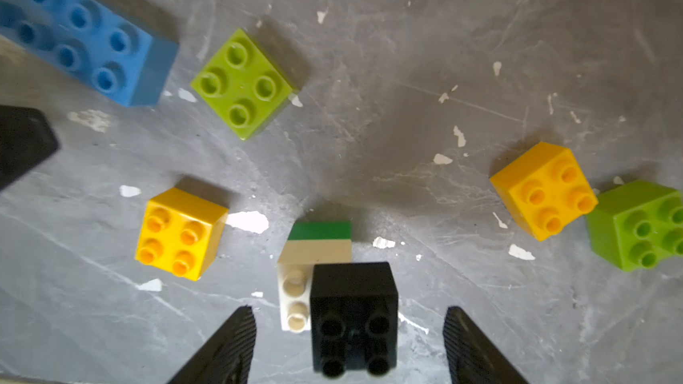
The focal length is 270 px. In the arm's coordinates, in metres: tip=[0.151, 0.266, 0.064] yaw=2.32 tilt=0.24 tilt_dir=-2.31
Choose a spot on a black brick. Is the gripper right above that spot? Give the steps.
Black brick: pixel (352, 292)
Where the gripper would land: (346, 320)
Error right in the picture ≈ 0.002 m
Error up in the picture ≈ 0.010 m
Picture right, in the arm's axes = (cos(yaw), sin(yaw)) = (cos(2.32), sin(2.32)) = (-0.681, 0.732)
Picture up, in the arm's axes = (-sin(yaw), cos(yaw)) = (-0.732, -0.681)
Move = error right × picture right + error up × picture up = 0.002 × (-0.681, 0.732) + 0.010 × (-0.732, -0.681) = (-0.009, -0.005) m
New position = tip + move = (0.151, 0.266) + (-0.009, -0.005) = (0.142, 0.261) m
Length of the move = √((-0.009)² + (-0.005)²) = 0.010 m
Lined up (within 0.02 m)? 0.010 < 0.02, so yes
